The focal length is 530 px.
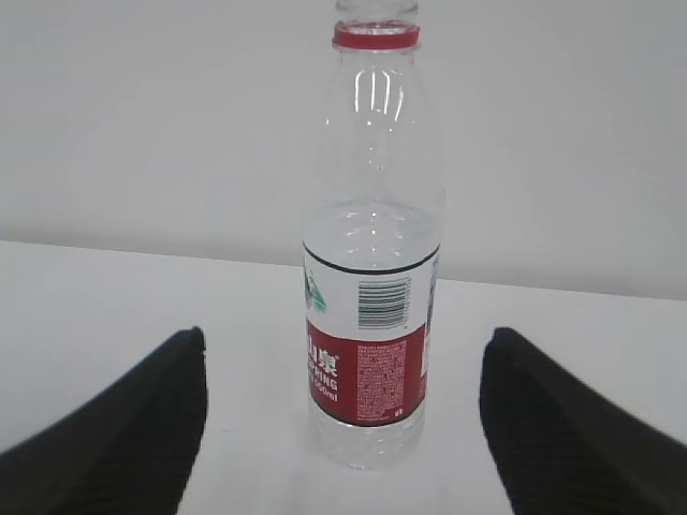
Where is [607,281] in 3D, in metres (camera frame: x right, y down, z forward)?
(0.216, 0.036, 0.437)

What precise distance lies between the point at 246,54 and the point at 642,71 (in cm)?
27.4

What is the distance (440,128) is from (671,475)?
348 mm

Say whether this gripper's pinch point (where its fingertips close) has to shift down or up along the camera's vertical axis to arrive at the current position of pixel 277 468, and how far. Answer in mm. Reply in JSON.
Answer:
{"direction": "down", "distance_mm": 95}

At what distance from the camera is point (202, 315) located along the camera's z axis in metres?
0.393

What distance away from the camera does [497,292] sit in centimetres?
41.7

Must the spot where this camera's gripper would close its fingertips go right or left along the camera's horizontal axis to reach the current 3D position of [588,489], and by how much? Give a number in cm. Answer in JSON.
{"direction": "right", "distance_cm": 3.5}

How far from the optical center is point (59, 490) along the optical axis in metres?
0.062

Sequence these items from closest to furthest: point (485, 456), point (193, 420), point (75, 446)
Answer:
point (75, 446) < point (193, 420) < point (485, 456)

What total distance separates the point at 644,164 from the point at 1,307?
0.487m

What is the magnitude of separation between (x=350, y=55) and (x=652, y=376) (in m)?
0.286

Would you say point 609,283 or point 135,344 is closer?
point 135,344

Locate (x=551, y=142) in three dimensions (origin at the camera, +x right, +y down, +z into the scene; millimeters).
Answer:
(150, -70, 387)

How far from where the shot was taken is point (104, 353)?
35.5 cm

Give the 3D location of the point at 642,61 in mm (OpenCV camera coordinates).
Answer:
(196, -117, 351)

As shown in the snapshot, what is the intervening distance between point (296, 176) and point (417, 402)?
22.6 cm

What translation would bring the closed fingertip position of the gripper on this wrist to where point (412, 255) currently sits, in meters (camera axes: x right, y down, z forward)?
(0.029, -0.018, 0.095)

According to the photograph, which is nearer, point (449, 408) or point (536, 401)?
point (536, 401)

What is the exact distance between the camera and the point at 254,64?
15.43 inches

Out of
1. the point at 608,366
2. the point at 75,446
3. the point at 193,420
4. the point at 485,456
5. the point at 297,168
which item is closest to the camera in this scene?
the point at 75,446

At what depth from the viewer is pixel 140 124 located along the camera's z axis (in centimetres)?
43.2

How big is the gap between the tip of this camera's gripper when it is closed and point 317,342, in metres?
0.130

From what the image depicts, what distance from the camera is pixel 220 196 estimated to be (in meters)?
0.456

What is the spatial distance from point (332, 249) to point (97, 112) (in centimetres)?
31.1

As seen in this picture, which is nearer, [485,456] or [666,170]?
[485,456]

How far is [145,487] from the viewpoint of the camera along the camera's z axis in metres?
0.086

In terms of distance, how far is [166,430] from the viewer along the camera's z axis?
0.311 feet
